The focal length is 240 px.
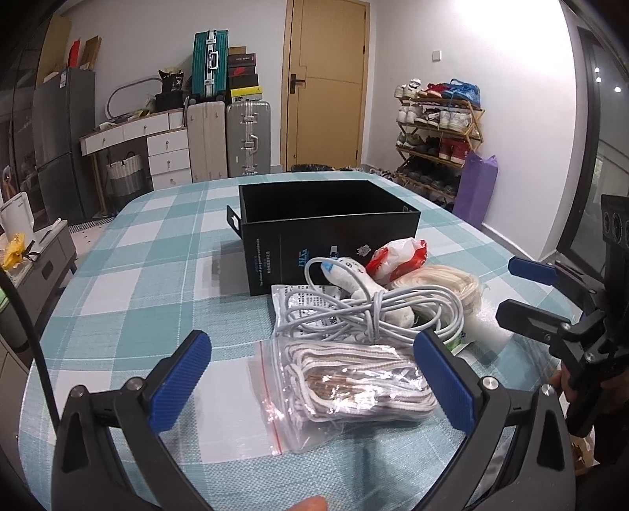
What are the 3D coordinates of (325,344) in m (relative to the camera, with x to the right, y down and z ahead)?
(0.008, 0.053, 0.149)

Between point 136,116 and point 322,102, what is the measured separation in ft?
5.839

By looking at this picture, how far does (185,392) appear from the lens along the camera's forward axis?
0.244 ft

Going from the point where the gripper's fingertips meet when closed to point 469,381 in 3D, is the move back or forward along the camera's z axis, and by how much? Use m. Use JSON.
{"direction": "back", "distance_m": 0.068}

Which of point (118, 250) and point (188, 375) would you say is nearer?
point (188, 375)

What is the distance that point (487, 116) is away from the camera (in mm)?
1065

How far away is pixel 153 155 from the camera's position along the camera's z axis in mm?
1445

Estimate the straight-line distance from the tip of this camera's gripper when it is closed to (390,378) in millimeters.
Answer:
59

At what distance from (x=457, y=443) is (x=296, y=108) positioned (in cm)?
257.5

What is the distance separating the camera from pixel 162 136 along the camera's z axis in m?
1.401

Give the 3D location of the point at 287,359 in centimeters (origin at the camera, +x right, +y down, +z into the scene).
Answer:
(-1.6, 6.4, 14.7)

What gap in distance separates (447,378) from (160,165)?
2.070 metres

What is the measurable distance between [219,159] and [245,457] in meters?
1.958

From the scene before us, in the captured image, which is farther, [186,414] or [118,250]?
[118,250]

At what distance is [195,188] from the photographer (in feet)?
1.697

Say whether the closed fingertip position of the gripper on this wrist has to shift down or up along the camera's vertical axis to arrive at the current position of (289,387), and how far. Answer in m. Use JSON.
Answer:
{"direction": "down", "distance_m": 0.049}

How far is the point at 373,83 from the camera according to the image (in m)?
2.089

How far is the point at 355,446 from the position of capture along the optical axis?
0.368ft

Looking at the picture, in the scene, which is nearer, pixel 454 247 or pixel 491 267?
pixel 491 267

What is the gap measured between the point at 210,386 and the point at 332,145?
2668mm

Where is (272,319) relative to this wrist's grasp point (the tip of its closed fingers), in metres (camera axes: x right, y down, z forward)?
(-0.035, 0.015, 0.069)

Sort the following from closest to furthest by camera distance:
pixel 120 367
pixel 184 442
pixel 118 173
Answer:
pixel 184 442, pixel 120 367, pixel 118 173

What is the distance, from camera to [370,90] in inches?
84.53

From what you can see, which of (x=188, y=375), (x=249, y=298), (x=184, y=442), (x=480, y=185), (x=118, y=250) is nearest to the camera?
(x=188, y=375)

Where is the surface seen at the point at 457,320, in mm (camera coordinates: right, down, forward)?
(95, 39, 135)

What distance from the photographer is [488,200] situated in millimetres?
1237

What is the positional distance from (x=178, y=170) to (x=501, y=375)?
6.811ft
